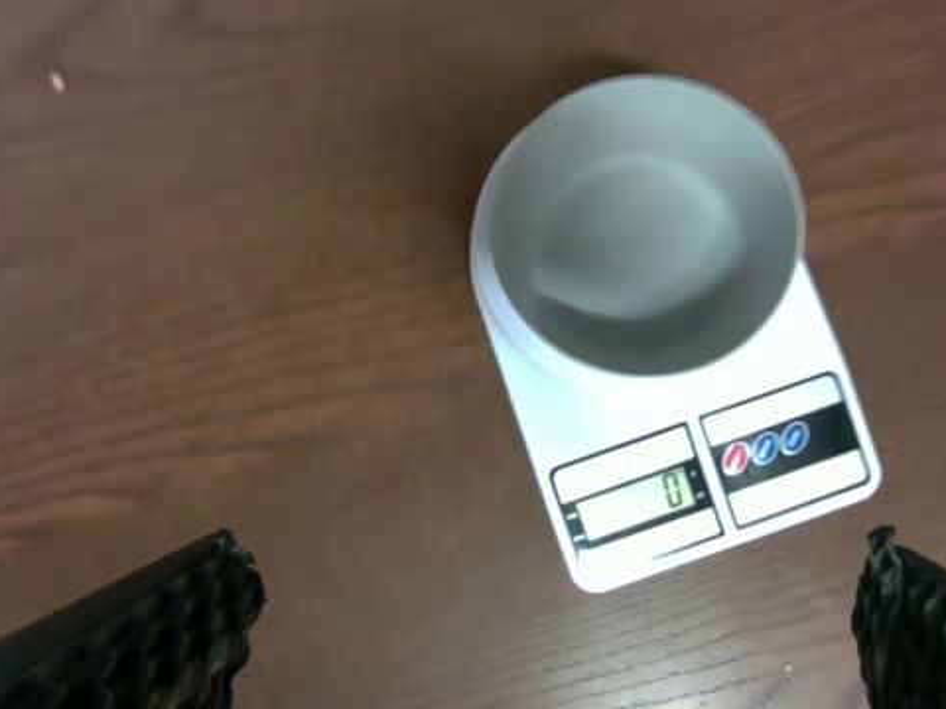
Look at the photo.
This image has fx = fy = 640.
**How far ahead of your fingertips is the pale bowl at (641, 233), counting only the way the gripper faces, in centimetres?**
Close to 21.2cm.

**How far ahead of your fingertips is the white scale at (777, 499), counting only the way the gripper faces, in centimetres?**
Close to 16.5cm.

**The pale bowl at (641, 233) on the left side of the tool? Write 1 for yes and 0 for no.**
0

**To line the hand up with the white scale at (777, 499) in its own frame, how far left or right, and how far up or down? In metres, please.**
The gripper should go 0.099m to the right and 0.117m down.

